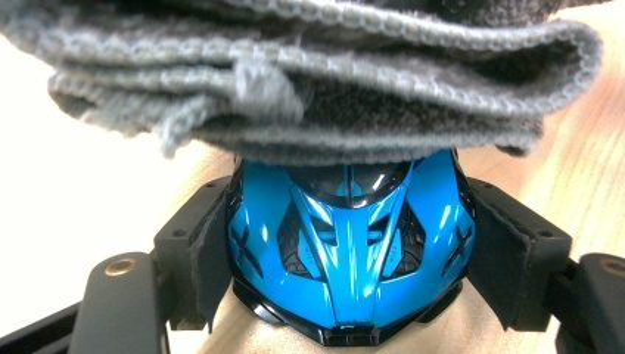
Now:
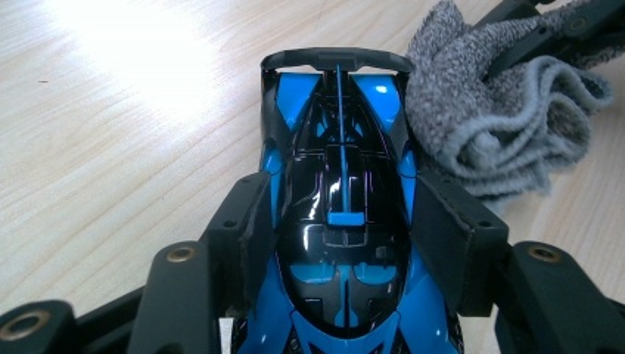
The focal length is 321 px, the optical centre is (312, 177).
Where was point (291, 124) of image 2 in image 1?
hidden
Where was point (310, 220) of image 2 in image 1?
hidden
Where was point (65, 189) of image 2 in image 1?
[50, 123]
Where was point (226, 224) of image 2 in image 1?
on the gripper
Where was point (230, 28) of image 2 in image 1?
out of view
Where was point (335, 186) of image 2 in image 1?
hidden
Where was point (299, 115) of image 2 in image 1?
hidden
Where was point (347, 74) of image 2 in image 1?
out of view
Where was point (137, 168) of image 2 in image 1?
hidden
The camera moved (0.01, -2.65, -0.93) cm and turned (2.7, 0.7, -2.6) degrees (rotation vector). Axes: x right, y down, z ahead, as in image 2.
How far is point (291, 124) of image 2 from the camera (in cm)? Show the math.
Same point in image 1: hidden, so can't triangulate
Depth ≈ 11.4 cm
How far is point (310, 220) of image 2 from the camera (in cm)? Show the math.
Same point in image 1: hidden, so can't triangulate
Depth ≈ 8.9 cm
